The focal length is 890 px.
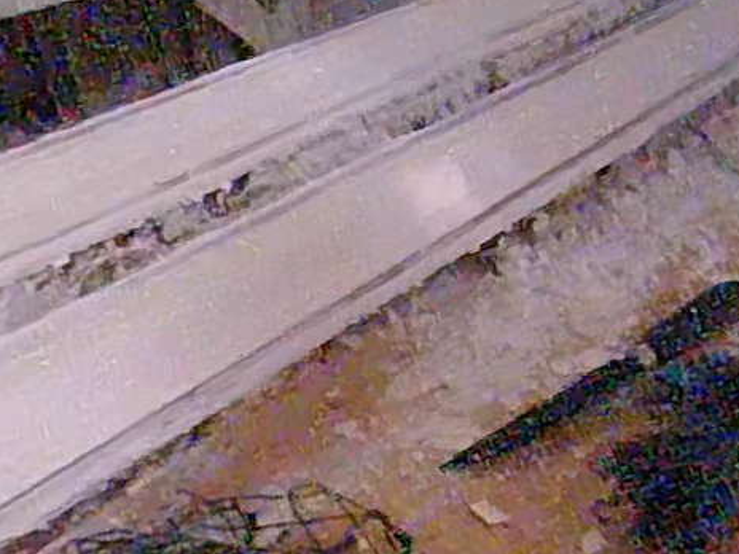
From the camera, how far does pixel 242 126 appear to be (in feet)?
2.519

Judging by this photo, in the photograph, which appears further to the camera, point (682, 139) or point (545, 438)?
point (682, 139)

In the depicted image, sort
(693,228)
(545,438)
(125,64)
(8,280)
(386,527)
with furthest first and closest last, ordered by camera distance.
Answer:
1. (125,64)
2. (693,228)
3. (8,280)
4. (545,438)
5. (386,527)

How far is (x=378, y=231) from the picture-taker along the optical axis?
0.647 meters

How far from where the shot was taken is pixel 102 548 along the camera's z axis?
454mm

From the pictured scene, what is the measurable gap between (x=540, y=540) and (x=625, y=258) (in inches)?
10.77

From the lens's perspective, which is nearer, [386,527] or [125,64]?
[386,527]

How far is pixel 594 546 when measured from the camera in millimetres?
453

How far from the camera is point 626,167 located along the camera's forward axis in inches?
29.67

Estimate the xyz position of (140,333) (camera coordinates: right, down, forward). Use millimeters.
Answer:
(-139, 34, 546)

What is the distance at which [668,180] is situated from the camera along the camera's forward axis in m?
0.748

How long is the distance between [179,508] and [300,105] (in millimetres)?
421

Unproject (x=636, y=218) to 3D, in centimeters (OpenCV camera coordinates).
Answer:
(21.2, -4.6, 70.1)

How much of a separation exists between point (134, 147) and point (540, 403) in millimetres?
387

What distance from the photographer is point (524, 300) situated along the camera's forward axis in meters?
0.625

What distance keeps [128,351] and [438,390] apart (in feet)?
0.626

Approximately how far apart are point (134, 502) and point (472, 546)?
0.181 meters

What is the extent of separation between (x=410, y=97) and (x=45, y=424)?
1.482ft

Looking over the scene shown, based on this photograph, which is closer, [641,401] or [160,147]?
[641,401]

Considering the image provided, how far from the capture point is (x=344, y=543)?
449 mm

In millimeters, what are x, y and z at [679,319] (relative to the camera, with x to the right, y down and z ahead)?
(206, 28, 586)

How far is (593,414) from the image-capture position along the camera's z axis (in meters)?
0.528

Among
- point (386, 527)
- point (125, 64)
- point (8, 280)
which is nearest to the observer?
point (386, 527)
